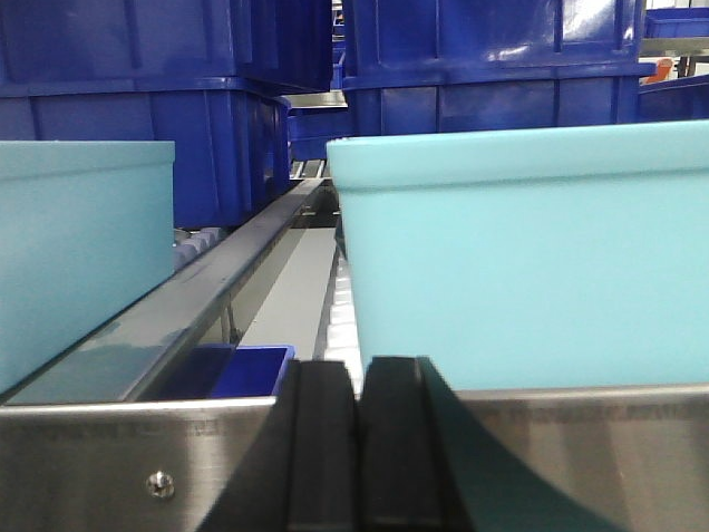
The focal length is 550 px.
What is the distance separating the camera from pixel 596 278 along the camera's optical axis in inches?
8.89

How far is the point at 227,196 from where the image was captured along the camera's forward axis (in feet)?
2.03

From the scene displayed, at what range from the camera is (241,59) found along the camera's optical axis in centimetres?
60.0

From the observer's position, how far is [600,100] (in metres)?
0.66

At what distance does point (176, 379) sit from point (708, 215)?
24.0 centimetres

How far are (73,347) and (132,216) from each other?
0.343 ft

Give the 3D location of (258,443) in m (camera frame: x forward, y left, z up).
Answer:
(0.088, 0.015, -0.028)

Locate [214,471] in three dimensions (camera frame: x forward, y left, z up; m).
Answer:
(0.216, 0.054, -0.079)

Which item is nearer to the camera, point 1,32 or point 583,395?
point 583,395

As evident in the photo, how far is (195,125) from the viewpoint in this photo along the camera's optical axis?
602 mm

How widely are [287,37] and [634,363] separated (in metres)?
0.67

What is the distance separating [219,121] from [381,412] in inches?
22.08

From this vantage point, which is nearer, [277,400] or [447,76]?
[277,400]

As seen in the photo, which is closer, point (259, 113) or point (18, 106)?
point (18, 106)

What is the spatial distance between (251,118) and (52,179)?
39.0 centimetres

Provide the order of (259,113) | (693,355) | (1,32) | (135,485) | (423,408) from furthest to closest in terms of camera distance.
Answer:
(259,113) → (1,32) → (693,355) → (135,485) → (423,408)

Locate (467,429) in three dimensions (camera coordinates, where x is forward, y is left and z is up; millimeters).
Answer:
(86, -17, -25)

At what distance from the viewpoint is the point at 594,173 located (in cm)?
21.3

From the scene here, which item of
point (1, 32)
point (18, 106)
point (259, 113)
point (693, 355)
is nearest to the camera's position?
point (693, 355)

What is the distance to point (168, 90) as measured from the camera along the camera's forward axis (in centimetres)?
59.1

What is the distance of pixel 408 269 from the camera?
22.5 cm

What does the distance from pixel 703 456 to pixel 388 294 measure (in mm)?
128

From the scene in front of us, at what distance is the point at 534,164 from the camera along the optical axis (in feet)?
0.69
